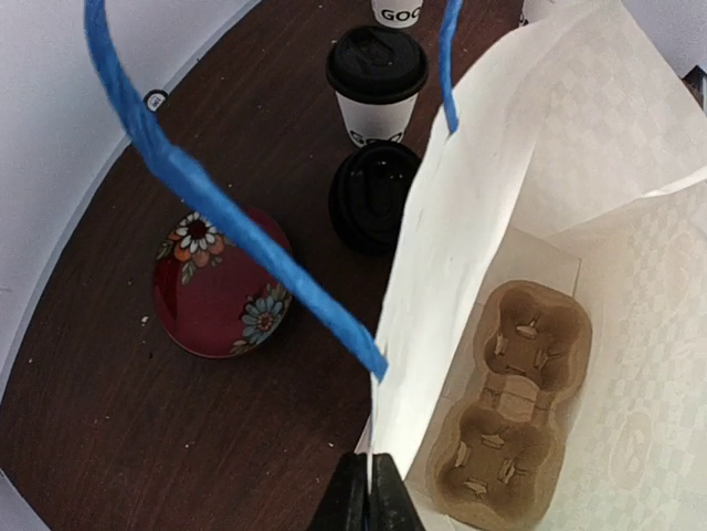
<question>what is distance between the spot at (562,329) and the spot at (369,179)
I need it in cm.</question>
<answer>22.1</answer>
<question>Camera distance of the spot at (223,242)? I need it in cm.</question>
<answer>36.2</answer>
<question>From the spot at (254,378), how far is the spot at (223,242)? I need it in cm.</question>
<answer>14.0</answer>
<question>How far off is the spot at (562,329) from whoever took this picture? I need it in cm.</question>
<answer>30.8</answer>
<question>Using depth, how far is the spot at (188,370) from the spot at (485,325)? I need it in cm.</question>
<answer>29.1</answer>
